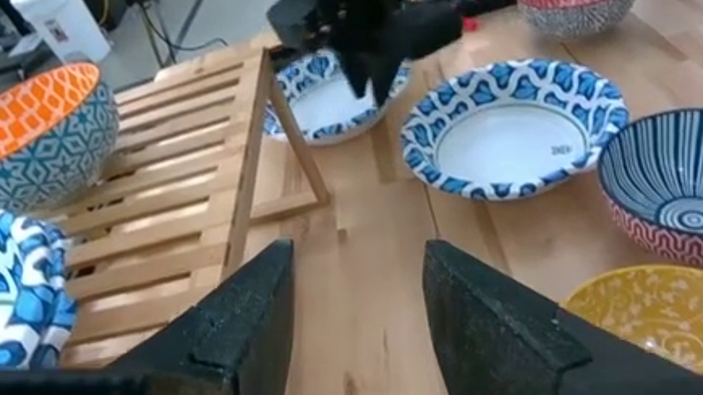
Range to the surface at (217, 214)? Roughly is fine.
The scene depth at the surface at (217, 214) is 277 millimetres.
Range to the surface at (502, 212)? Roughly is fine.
The scene depth at the surface at (502, 212) is 443 millimetres.
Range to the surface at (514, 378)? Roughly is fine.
The scene depth at the surface at (514, 378) is 71 millimetres.
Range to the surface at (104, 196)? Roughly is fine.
The scene depth at the surface at (104, 196) is 322 millimetres.
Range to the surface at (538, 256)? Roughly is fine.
The scene depth at the surface at (538, 256) is 401 millimetres.
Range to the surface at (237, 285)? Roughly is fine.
The scene depth at the surface at (237, 285) is 82 millimetres.
